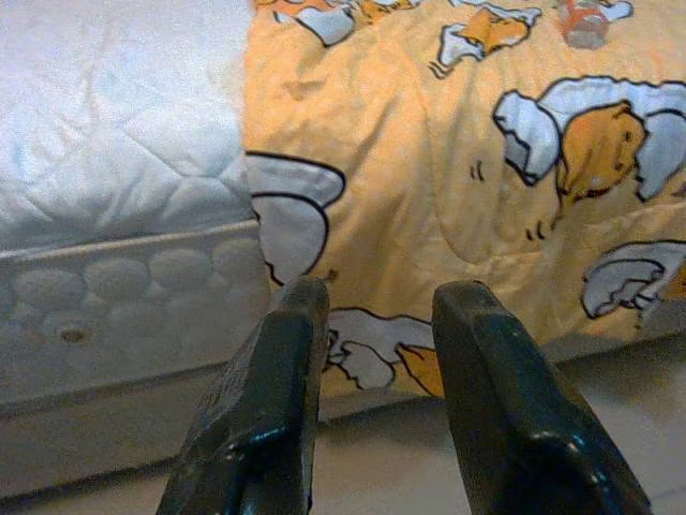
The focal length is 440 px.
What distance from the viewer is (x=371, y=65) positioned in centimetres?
52.8

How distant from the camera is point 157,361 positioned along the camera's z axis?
22.66 inches

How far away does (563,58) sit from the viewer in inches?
22.81

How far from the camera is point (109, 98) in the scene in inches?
20.64

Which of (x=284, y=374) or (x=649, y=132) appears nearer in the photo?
(x=284, y=374)

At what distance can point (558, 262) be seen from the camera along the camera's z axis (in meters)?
0.61

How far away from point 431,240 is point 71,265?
15.65 inches

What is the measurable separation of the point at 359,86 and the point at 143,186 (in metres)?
0.26

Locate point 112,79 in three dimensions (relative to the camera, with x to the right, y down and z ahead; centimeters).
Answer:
(-30.8, -23.4, 56.5)

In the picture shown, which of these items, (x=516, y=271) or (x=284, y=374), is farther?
(x=516, y=271)

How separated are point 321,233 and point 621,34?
0.55 m

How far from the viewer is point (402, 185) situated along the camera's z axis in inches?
18.73

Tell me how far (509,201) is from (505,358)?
50.4 centimetres

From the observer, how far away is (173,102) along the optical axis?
0.52m

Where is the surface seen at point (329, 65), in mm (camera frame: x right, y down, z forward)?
(-21, -231, 520)

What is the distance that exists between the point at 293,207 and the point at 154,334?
24.9 centimetres

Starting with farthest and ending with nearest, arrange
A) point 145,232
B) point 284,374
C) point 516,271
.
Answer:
point 516,271, point 145,232, point 284,374

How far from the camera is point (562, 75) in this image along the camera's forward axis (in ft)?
1.80

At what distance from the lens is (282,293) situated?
96 millimetres

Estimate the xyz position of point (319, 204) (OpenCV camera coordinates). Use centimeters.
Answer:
(-3.0, -5.8, 47.1)

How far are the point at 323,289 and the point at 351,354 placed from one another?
53.9 centimetres

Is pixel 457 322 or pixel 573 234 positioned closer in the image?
pixel 457 322

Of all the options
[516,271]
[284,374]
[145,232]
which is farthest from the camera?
[516,271]
